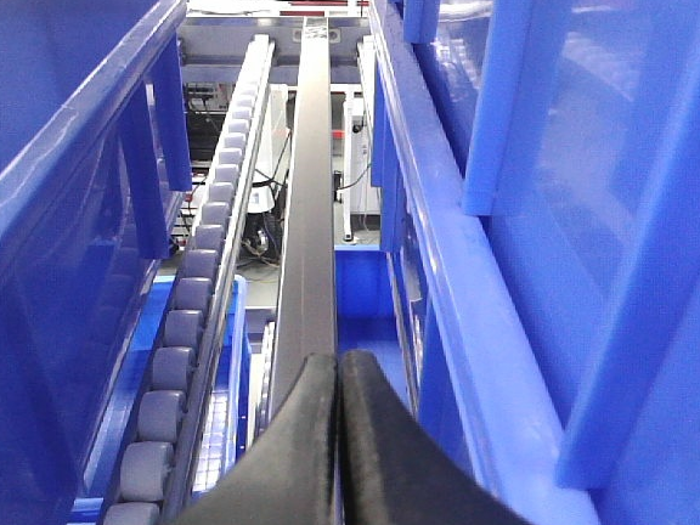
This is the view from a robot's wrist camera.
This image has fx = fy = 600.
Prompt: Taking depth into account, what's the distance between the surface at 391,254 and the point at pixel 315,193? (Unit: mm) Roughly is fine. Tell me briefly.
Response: Close to 88 millimetres.

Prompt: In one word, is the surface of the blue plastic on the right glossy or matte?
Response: Glossy

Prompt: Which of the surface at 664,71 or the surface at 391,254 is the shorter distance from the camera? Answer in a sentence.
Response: The surface at 664,71 is closer to the camera.

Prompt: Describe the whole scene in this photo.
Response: The view looks along a rack with a flat metal rail in the middle and a strip of grey rollers to its left. Large blue plastic bins stand on both sides, with more blue containers lower down. The dark tips of a gripper are at the bottom, and cables and white equipment can be seen in the background.

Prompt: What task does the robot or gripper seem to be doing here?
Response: Probably handling bins on a rack

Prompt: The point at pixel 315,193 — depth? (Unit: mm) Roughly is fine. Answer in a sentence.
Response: I'd say 525 millimetres.

